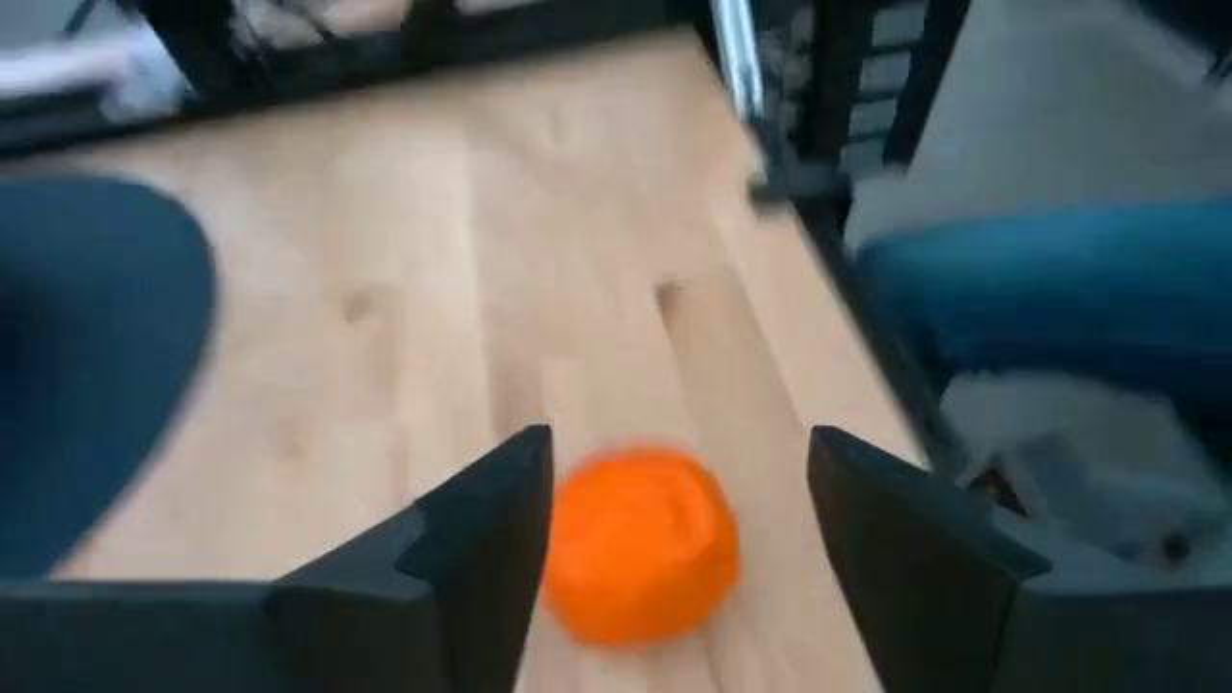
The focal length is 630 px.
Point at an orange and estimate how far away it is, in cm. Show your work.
Position in the image: (641, 543)
Edges: (641, 447), (641, 645)
Apparent span = 645 − 447 = 198 px
Actual span ≈ 6.4 cm
Distance = focal length × actual span ÷ apparent span = 630 × 6.4 ÷ 198 = 20.4 cm
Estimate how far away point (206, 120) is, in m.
0.466
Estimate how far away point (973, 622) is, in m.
0.064
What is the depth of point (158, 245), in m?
0.389
